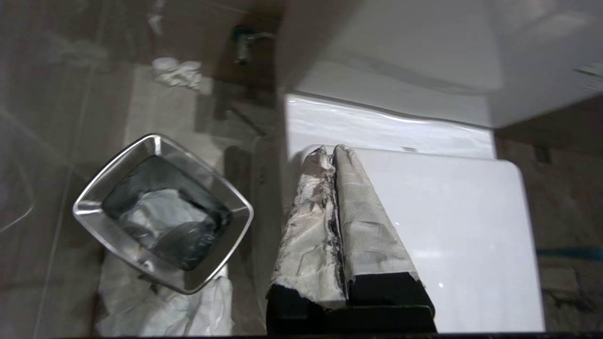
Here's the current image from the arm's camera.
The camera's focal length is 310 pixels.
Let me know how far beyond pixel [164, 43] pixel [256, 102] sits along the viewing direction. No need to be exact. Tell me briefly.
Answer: Estimated 16 centimetres.
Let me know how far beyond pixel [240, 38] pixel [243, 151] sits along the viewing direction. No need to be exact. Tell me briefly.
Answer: Estimated 15 centimetres.
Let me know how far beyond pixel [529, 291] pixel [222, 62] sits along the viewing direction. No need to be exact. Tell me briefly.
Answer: Estimated 33 centimetres.
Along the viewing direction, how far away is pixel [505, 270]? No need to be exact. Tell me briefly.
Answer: Maybe 44 centimetres.
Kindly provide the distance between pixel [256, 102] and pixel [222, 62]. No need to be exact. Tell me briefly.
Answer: Looks like 14 centimetres.
